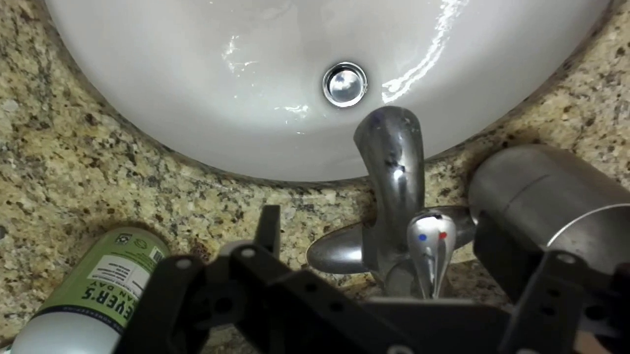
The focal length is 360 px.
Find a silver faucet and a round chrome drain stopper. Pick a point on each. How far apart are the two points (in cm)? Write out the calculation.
Silver faucet: pixel (362, 249), depth ≈ 32.3 cm
Round chrome drain stopper: pixel (344, 84), depth ≈ 30.2 cm
Difference in the image plane ≈ 14.3 cm
Depth difference = 32.3 - 30.2 = 2.1 cm
Distance = sqrt(difference in the image plane^2 + depth difference^2) = sqrt(14.3^2 + 2.1^2) = 14.5 cm
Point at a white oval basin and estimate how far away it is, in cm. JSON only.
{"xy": [206, 68], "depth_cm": 28.3}
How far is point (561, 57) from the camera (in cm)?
29.3
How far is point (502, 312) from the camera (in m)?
0.095
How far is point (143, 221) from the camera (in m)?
0.323
